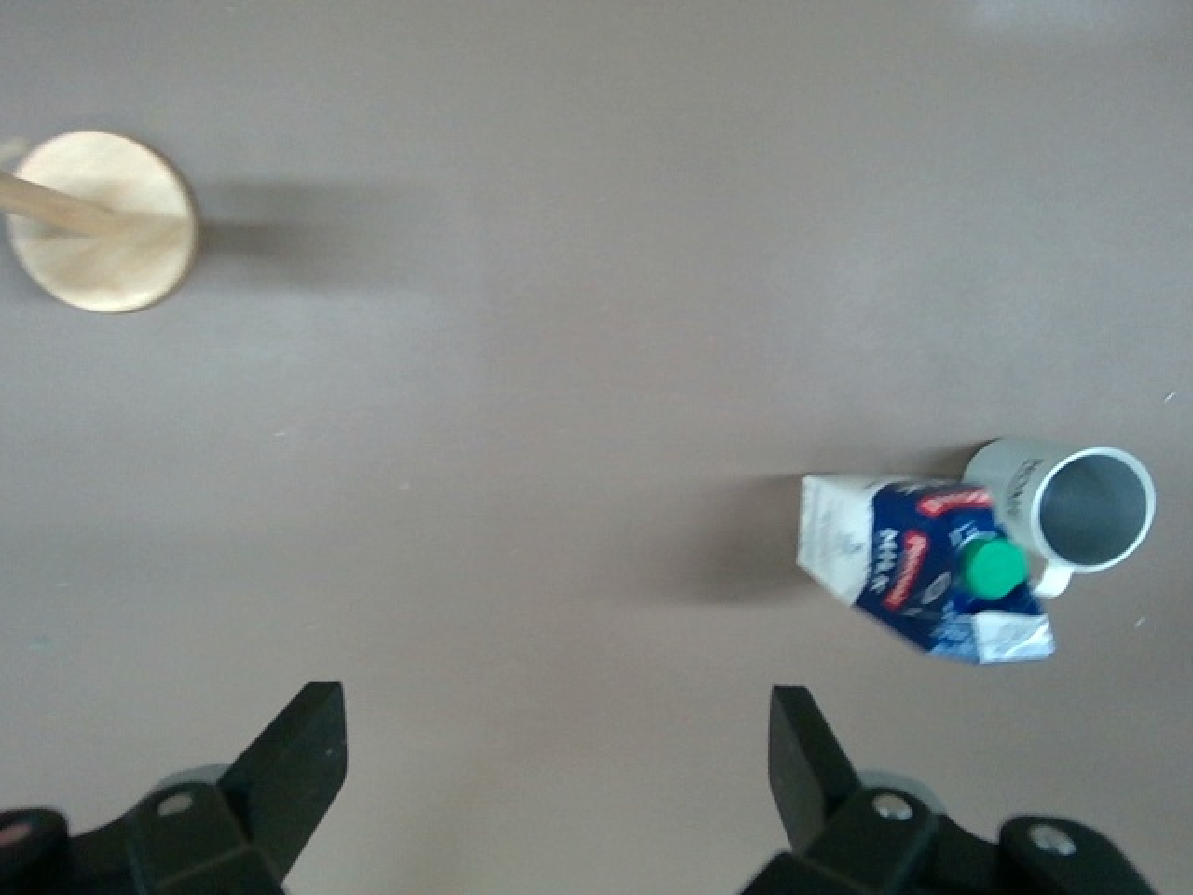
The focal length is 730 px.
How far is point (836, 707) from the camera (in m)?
0.589
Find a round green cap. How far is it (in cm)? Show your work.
Position in the image: (992, 560)
Edges: (960, 568), (1028, 568)
Apparent size = 1028 - 960 = 68 px
Actual size: about 3.6 cm
Depth = focal length * actual size / apparent size = 730 * 3.6 / 68 = 38.6 cm
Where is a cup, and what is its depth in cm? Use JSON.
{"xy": [1074, 504], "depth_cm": 54.0}
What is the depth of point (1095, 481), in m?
0.520
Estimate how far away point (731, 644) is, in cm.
57.8
